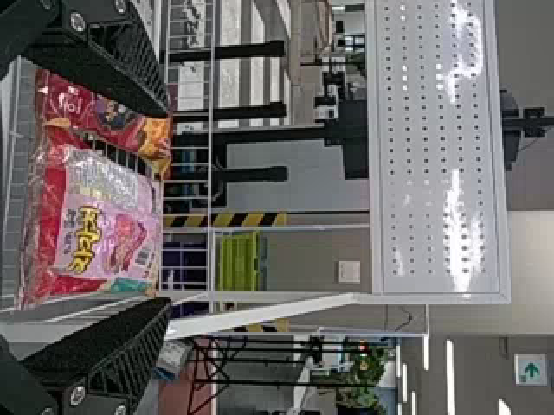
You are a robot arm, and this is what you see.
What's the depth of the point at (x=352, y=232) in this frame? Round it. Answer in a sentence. Measured from the camera, the point at (x=352, y=232) is 2.2 m away.
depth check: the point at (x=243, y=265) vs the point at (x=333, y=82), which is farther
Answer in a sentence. Ranking the point at (x=243, y=265) and the point at (x=333, y=82) by depth, the farther comes out as the point at (x=333, y=82).
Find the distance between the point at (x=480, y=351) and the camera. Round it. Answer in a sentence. The point at (x=480, y=351) lies at roughly 2.9 m from the camera.
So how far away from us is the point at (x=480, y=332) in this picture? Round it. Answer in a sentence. From the viewpoint of this photo, the point at (x=480, y=332) is 2.0 m away.
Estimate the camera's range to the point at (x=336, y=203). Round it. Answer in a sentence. The point at (x=336, y=203) is at a depth of 2.2 m.
